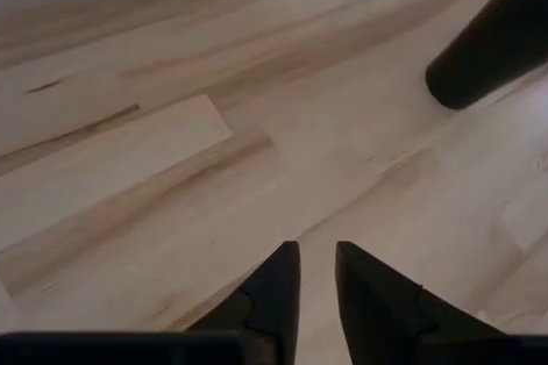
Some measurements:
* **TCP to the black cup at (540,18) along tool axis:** 0.201 metres.
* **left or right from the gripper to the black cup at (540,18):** Right.
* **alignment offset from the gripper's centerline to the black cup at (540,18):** 0.174 metres to the right, 0.085 metres up.
